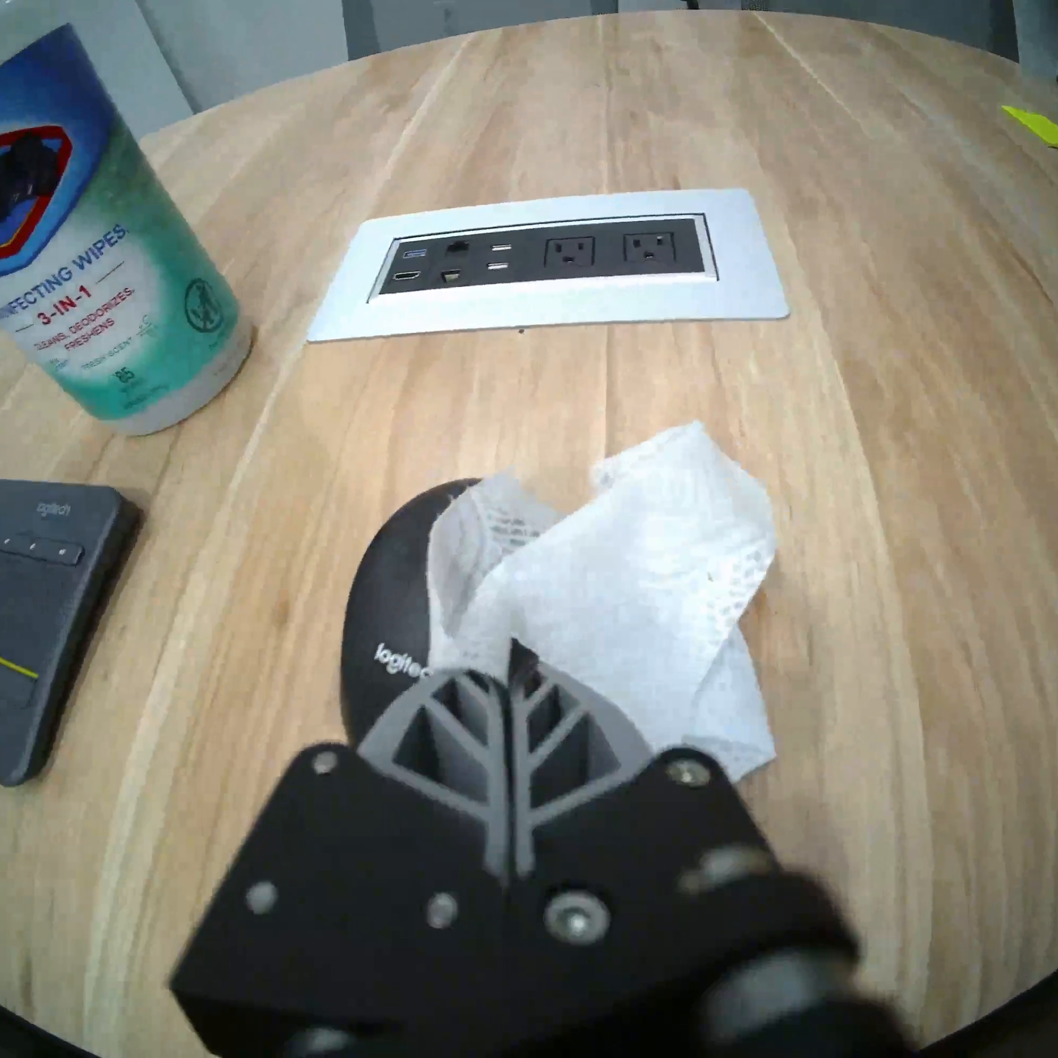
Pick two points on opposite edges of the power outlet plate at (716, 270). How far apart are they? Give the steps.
Real size: about 24.7 cm
Edges: (336, 273), (770, 252)
Apparent size = sqrt((770 - 336)^2 + (273 - 252)^2) = 435 px
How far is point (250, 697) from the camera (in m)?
0.18
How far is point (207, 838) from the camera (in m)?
0.16
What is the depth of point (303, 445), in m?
0.24
